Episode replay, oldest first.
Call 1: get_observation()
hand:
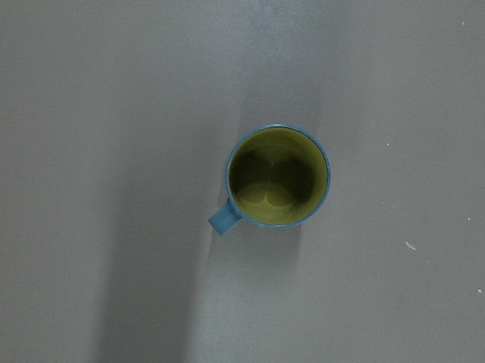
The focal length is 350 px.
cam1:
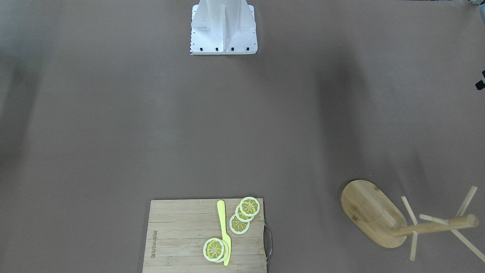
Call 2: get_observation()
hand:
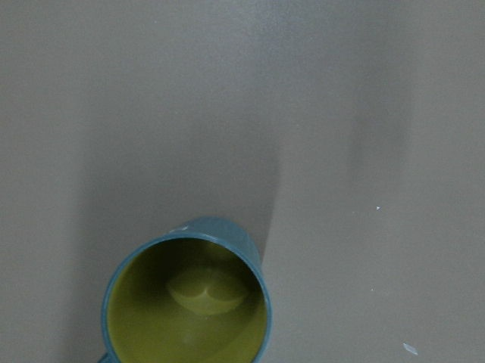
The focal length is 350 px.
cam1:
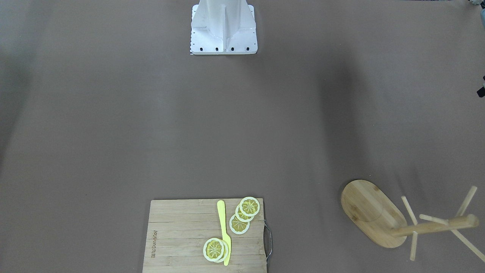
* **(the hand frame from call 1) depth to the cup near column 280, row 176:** 37.0 cm
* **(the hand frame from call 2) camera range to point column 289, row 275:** 26.7 cm
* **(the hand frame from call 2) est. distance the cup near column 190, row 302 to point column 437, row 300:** 18.8 cm
